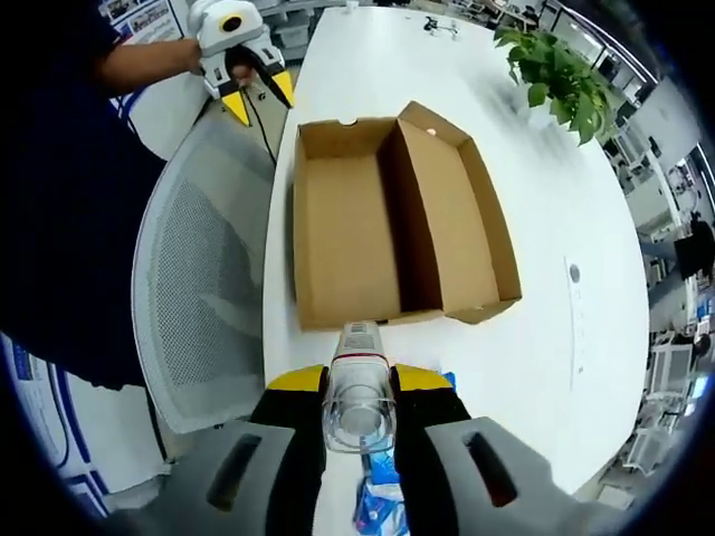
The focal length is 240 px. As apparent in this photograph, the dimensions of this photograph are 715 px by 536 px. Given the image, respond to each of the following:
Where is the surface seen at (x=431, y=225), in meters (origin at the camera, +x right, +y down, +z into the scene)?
(0.086, -0.046, 0.264)

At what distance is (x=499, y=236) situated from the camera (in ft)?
1.056

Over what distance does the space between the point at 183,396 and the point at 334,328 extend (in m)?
0.203

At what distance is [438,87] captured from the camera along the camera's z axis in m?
0.471

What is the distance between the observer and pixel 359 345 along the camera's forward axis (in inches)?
4.64

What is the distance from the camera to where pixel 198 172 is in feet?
0.872

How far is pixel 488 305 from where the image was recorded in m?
0.287

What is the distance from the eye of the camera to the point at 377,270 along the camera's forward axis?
0.338m

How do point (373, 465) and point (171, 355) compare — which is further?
point (373, 465)

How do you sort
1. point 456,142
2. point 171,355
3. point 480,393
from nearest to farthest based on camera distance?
point 171,355
point 480,393
point 456,142

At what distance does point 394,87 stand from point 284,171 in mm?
363

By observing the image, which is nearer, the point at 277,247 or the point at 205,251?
the point at 205,251

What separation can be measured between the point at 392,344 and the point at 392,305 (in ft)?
0.183

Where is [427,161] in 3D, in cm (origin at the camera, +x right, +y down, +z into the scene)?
(9.9, -14.8, 30.6)

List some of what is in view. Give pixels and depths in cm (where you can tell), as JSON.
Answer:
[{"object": "soft clear pack", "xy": [360, 393]}, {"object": "white table", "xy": [559, 190]}, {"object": "box", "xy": [346, 240], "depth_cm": 34.9}]

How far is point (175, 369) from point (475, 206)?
0.488m

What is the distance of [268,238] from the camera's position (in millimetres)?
355

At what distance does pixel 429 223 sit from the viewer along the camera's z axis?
264 millimetres
